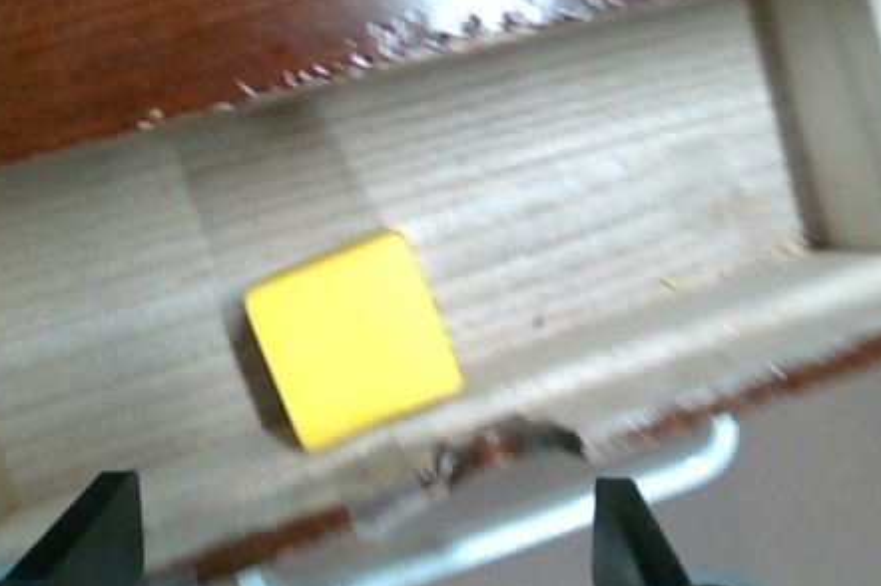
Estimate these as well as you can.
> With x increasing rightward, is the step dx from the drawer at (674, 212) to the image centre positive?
No.
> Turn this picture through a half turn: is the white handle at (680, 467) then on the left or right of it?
Left.
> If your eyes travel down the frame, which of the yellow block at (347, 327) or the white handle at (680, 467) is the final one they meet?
The white handle.
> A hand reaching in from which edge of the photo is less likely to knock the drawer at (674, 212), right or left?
Left.
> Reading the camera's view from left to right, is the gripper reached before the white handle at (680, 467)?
Yes.
